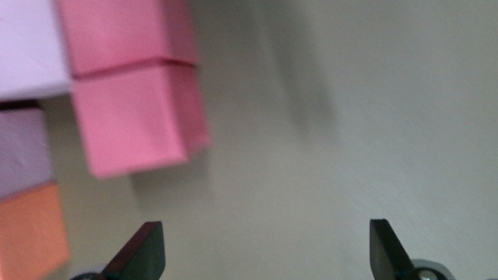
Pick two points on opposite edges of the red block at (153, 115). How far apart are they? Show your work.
Physical span ≈ 7.9 cm
Endpoints: (80, 131), (202, 106)
Span in pixels = √((202 − 80)² + (131 − 106)²) = 125 px
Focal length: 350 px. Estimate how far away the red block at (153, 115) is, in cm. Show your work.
Distance = focal length × physical span / span in pixels = 350 × 7.9 / 125 = 22.1 cm
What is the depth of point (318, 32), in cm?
26.1
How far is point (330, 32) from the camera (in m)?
0.260
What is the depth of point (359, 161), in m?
0.264
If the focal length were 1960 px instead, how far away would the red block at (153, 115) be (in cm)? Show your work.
Distance = focal length × physical span / span in pixels = 1960 × 7.9 / 125 = 123.9 cm
